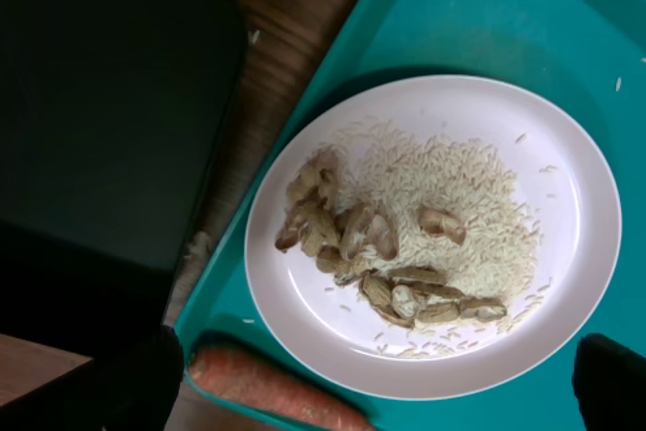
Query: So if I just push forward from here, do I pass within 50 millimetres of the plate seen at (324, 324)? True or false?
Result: False
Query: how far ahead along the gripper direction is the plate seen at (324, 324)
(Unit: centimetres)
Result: Around 11.5 centimetres
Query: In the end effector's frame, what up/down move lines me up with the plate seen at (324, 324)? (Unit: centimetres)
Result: Down 9.8 centimetres
